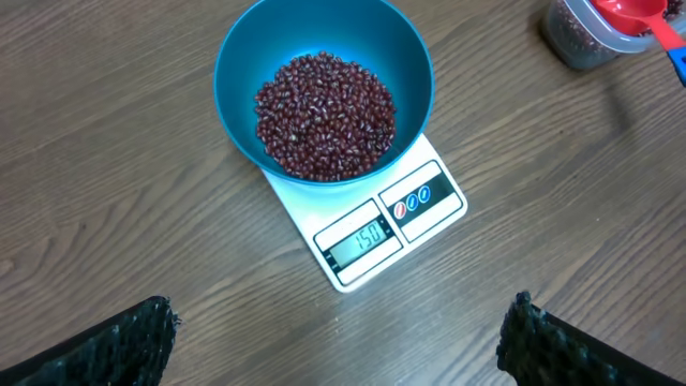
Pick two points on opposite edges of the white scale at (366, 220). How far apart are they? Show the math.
True size ≈ 15.1 cm
Edges: (303, 235), (436, 153)
Apparent size = sqrt((436 - 303)^2 + (235 - 153)^2) = 156 px
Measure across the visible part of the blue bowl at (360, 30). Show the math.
True size ≈ 16.6 cm
Edges: (214, 93), (433, 93)
Apparent size = 433 - 214 = 219 px
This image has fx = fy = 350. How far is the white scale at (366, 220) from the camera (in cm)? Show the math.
Depth = focal length * true size / apparent size = 350 * 15.1 / 156 = 33.9 cm
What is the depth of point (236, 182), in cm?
34.7
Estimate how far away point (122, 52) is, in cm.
37.1
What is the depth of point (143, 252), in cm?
32.9
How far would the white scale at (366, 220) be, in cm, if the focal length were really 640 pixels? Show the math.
Depth = focal length * true size / apparent size = 640 * 15.1 / 156 = 61.9 cm
